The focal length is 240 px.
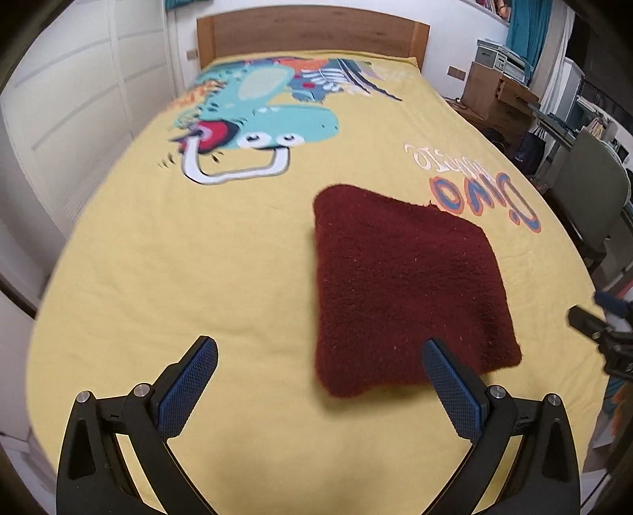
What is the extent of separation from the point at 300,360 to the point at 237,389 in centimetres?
7.5

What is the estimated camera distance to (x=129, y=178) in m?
0.427

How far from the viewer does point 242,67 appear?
935 millimetres

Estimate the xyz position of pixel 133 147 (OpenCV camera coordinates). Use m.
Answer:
(-0.585, -0.382, 0.531)

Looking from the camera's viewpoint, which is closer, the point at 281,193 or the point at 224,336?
the point at 224,336

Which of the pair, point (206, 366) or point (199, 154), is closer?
point (206, 366)

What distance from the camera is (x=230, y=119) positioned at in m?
0.573

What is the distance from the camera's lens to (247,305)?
274 millimetres

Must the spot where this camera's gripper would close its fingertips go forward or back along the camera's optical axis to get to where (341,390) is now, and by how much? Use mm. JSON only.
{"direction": "forward", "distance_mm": 76}

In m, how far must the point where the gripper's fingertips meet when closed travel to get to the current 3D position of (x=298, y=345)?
0.132

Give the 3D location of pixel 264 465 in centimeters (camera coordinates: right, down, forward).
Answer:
(-5.4, 19.1, 17.7)

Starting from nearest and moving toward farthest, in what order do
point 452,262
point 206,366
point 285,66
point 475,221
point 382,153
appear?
point 206,366 → point 452,262 → point 475,221 → point 382,153 → point 285,66

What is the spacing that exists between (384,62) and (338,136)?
1178 mm

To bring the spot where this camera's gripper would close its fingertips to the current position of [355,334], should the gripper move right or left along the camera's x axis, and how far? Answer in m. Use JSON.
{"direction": "right", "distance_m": 0.034}

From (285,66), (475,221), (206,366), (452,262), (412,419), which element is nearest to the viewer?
(206,366)

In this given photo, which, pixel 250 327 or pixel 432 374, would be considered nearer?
pixel 432 374

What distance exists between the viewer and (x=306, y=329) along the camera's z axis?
26.3cm

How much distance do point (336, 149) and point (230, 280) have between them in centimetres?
36.1

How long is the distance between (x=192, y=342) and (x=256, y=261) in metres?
0.130

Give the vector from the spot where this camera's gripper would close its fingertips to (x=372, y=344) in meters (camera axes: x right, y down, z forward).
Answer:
(0.051, 0.036, 0.089)

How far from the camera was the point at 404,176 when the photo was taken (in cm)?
43.4

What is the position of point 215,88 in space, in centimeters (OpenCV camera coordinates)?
(-46.1, -80.0, 78.9)

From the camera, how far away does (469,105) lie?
54.66 inches

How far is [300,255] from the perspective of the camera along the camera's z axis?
316 millimetres

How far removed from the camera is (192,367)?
81mm

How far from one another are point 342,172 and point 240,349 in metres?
0.343

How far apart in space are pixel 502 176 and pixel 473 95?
5.103ft
